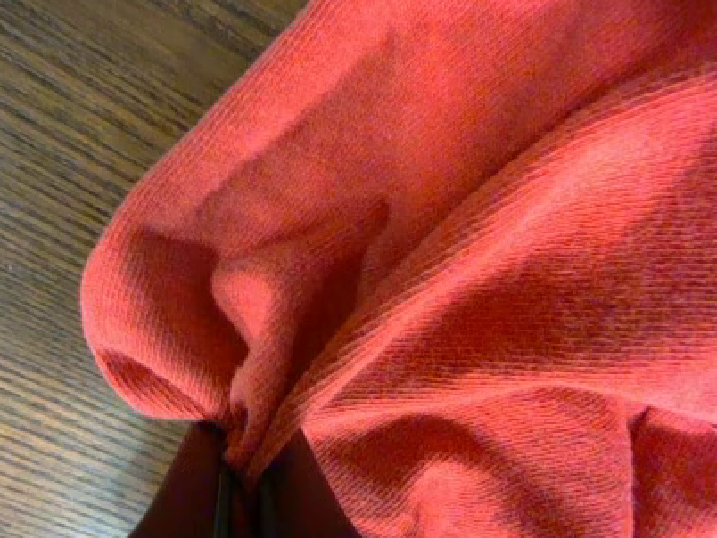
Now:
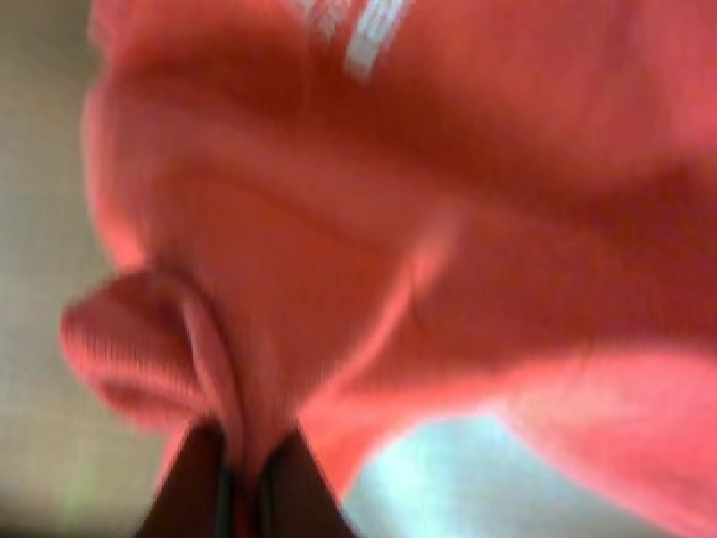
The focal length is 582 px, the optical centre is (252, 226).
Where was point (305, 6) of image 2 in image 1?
out of view
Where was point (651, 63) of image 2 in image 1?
out of view
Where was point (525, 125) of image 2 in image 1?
out of view
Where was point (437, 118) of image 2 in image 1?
out of view
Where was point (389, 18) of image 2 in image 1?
out of view
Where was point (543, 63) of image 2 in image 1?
out of view
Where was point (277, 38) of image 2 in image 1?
out of view
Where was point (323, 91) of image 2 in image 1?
out of view
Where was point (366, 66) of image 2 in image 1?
out of view
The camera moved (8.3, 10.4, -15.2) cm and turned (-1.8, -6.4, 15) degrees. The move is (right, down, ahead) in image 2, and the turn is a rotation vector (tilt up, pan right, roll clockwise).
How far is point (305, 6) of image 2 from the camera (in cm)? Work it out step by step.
In image 1: out of view, so can't triangulate
Depth by eye ≈ 22.3 cm
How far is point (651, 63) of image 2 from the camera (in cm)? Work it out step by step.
In image 1: out of view, so can't triangulate
Depth by eye ≈ 23.0 cm
